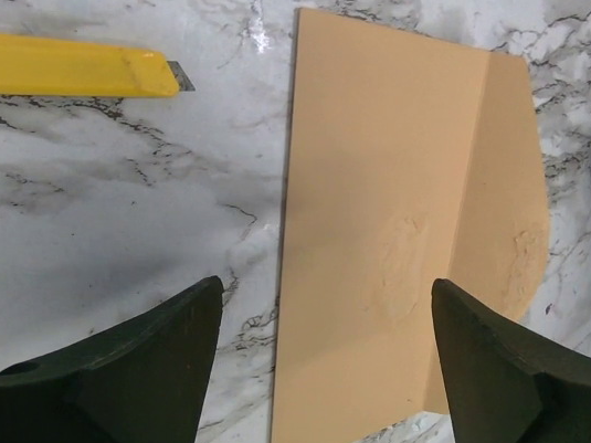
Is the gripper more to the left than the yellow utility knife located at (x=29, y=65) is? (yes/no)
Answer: no
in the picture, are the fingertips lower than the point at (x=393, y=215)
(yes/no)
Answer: Yes.
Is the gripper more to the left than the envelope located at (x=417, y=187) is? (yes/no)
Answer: yes
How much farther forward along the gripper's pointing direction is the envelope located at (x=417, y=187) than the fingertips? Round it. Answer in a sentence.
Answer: The approach depth from the fingertips to the envelope located at (x=417, y=187) is about 8cm.
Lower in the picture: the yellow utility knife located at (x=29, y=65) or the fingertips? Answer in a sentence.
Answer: The fingertips are lower in the picture.
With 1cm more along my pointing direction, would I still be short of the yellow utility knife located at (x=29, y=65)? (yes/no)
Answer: yes
